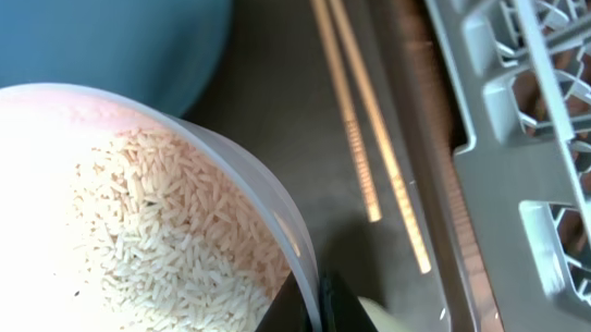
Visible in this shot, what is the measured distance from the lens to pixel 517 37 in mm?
244

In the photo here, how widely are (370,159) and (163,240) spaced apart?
6.51 inches

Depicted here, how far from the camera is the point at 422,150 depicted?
25.3 centimetres

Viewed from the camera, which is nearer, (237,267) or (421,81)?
(237,267)

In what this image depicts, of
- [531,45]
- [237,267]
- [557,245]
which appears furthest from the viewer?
[557,245]

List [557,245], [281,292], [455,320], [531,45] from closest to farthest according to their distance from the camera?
[281,292] < [531,45] < [557,245] < [455,320]

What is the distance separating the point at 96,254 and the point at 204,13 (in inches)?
7.05

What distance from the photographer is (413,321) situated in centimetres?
25.2

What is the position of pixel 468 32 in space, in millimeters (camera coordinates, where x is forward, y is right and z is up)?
(201, 102, 79)

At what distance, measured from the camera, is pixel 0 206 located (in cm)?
12.0

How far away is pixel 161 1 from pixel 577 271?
354 millimetres

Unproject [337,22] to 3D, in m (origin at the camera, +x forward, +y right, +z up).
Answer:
(0.254, 0.031, 0.105)

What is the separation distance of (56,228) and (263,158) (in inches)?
5.69

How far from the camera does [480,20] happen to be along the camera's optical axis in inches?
7.75

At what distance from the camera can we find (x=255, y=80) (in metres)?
0.256

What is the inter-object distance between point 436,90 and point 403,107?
28mm

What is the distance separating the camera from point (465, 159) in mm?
240

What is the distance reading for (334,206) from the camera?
0.835 feet

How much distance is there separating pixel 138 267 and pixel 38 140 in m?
0.053

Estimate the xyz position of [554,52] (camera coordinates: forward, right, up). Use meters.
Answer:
(0.248, 0.191, 0.083)

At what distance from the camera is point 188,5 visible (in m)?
0.250

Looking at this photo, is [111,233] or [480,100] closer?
[111,233]

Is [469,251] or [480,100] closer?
[480,100]
